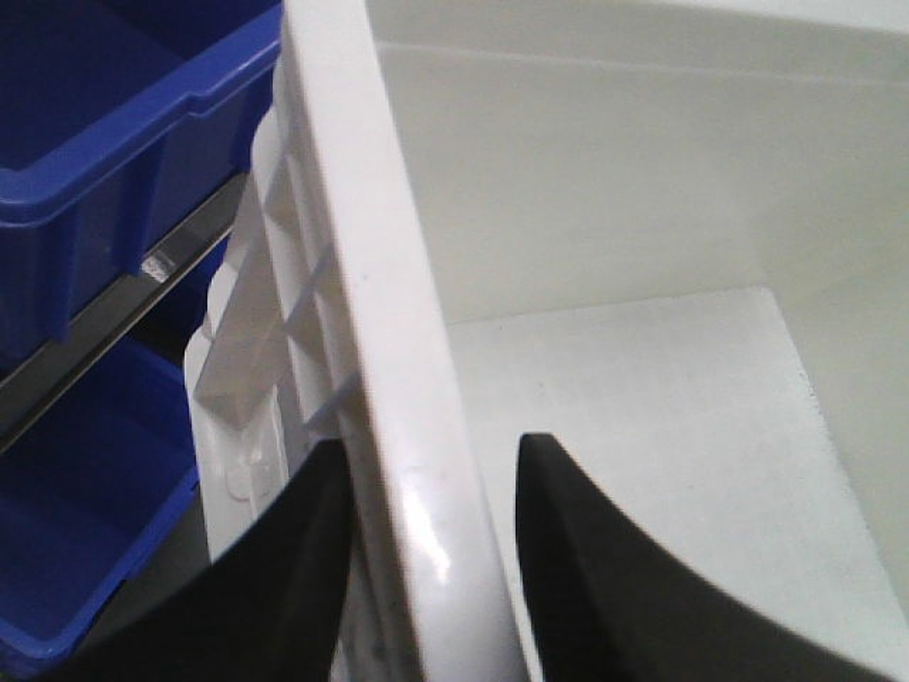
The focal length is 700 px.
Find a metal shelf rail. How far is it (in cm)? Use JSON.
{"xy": [135, 301], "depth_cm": 50.6}
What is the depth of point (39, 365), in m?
0.453
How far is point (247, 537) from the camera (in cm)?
8.4
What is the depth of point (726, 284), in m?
0.426
